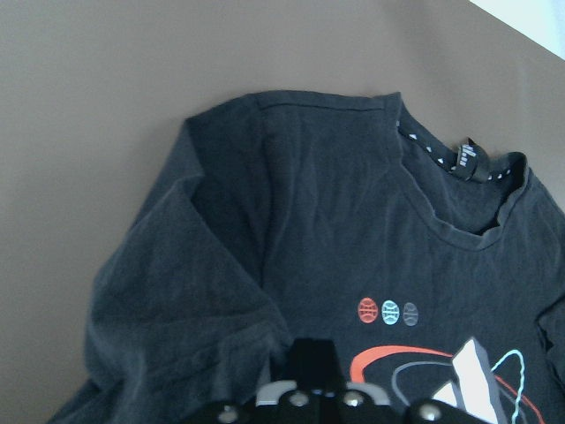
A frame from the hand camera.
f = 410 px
Which is closer: point (x=468, y=245), point (x=179, y=79)?

point (x=179, y=79)

In this picture, how far from the camera is point (x=184, y=60)?

approx. 257 mm

how far away is point (x=227, y=185) from the camera in this shot

approx. 260 mm

Give the depth of point (x=527, y=95) relative to the camera.

approx. 494 mm

Camera distance of point (x=447, y=203)?

approx. 358 mm

Between point (x=527, y=95) and point (x=447, y=203), how far is it?

approx. 244 mm

What's the distance from my viewpoint to point (x=551, y=354)?

approx. 382 mm

